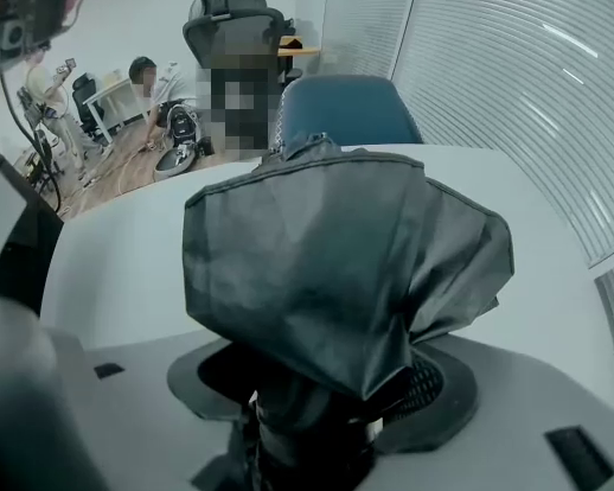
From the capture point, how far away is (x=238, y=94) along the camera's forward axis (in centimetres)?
74.2

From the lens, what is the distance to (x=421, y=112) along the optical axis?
0.510m

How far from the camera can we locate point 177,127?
1167 mm

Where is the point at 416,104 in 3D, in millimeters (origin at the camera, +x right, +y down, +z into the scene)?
(425, -557, 517)

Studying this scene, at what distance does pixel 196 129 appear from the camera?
3.932 ft

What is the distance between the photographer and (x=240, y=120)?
92.6 centimetres

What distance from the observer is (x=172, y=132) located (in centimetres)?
118.5

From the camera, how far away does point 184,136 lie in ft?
3.938

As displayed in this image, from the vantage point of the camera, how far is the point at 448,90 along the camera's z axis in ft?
1.203

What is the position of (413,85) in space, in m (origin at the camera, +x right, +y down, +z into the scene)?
(0.410, -0.634, 0.489)

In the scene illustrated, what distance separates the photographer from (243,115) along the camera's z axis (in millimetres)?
890
